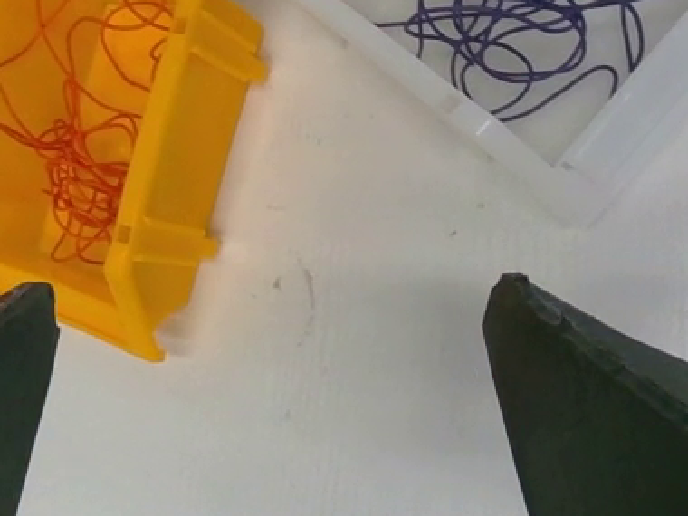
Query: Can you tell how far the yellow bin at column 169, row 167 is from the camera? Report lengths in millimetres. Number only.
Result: 333
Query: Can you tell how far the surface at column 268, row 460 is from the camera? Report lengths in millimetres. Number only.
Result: 366
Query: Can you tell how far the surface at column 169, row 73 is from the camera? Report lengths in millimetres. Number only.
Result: 308
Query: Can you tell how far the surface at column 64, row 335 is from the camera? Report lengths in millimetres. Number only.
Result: 406
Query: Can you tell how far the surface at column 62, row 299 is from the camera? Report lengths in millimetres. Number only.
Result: 363
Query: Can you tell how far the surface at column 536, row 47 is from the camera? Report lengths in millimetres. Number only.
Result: 336
